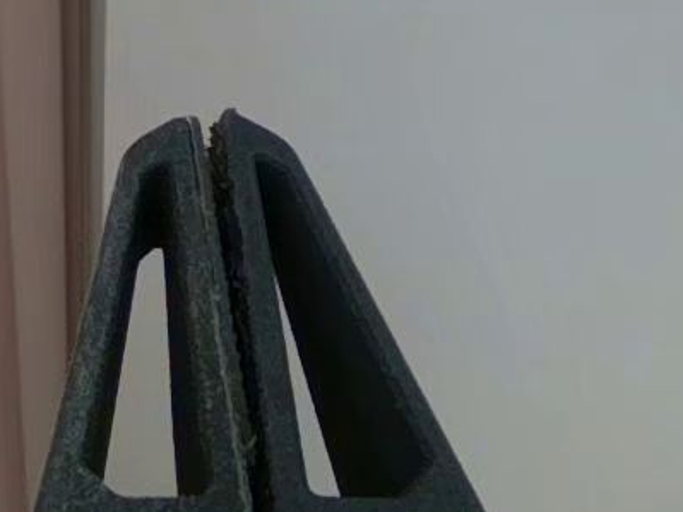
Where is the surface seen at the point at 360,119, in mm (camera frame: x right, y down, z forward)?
(7, -76, 641)

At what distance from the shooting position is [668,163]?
760 millimetres

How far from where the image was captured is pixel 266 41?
0.58 meters

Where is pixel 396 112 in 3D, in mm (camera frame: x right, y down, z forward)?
(27, -81, 646)

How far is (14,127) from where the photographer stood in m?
0.59

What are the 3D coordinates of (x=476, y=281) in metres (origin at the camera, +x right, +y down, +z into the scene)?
(0.084, 0.017, 0.778)

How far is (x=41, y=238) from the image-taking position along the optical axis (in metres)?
0.64

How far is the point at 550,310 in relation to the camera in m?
0.83

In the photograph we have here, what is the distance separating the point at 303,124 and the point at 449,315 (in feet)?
0.73

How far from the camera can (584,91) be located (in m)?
0.69

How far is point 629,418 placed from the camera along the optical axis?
3.193 ft

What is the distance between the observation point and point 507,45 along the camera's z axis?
25.26 inches

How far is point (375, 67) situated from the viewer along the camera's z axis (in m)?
0.62
